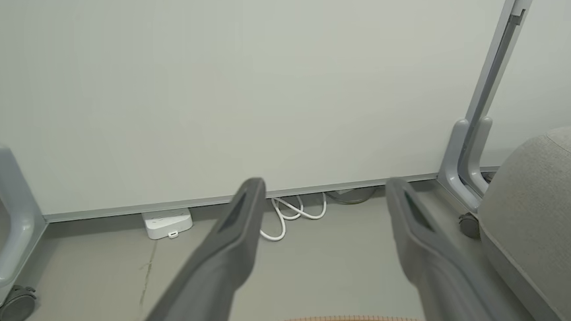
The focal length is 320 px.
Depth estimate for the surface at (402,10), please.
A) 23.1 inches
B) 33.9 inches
A
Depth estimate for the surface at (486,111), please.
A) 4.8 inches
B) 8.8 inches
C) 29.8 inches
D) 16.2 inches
C
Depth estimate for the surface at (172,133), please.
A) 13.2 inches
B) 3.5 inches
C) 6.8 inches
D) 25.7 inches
D
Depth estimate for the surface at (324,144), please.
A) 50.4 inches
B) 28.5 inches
B
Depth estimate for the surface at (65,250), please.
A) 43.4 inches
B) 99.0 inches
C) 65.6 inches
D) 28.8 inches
D
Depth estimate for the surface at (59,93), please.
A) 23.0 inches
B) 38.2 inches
A
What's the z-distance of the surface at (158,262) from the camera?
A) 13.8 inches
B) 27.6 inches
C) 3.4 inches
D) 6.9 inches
B
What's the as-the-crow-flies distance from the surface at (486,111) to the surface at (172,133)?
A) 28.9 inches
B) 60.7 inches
A
